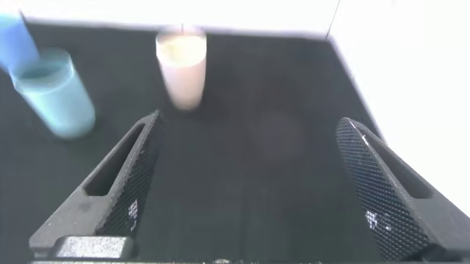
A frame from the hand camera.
Q: Before the grasp: does the blue cup at pixel (61, 110) fit within a 4cm grip aperture?
A: No.
Q: which one is more distant the beige cup at pixel (181, 42) or the blue cup at pixel (61, 110)
A: The beige cup.
Q: How long is the blue cup at pixel (61, 110) in actual size?
A: Around 12.0cm.
